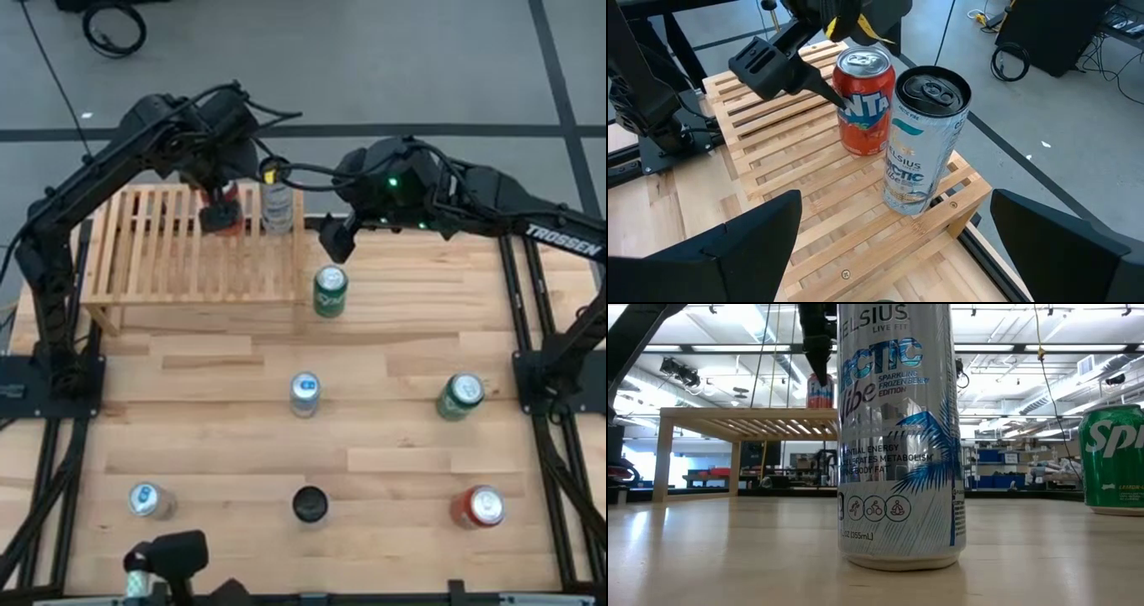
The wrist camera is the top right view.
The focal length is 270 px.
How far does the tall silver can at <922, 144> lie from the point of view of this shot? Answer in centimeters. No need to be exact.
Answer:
approx. 20 centimeters
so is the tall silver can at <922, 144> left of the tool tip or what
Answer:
no
